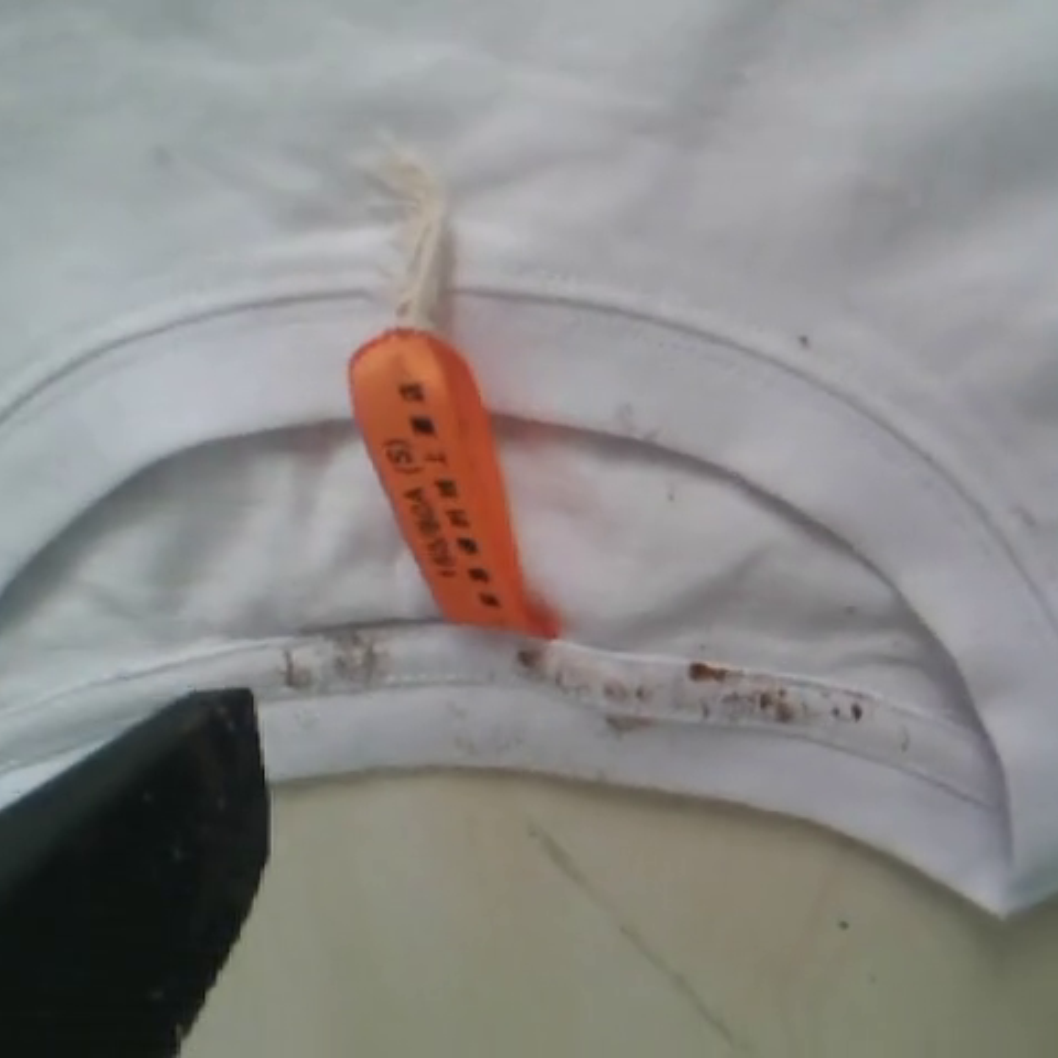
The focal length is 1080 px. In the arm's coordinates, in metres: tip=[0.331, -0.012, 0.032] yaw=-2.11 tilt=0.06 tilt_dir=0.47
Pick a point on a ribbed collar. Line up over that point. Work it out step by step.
Ribbed collar: pixel (715, 730)
Spot straight below the gripper: (711, 600)
Error right in the image ≈ 0.001 m
Error up in the image ≈ -0.023 m
Image right, in the arm's axes = (cos(yaw), sin(yaw)) = (cos(-2.11), sin(-2.11)) = (-0.513, -0.858)
Image up, in the arm's axes = (-sin(yaw), cos(yaw)) = (0.858, -0.513)
Move = error right × image right + error up × image up = 0.001 × (-0.513, -0.858) + (-0.023) × (0.858, -0.513) = (-0.020, 0.011) m
New position = tip + move = (0.331, -0.012) + (-0.020, 0.011) = (0.311, -0.001) m
Distance to move = √((-0.020)² + 0.011²) = 0.023 m
Lined up to begin with (within 0.02 m)? 0.023 ≥ 0.02, so no
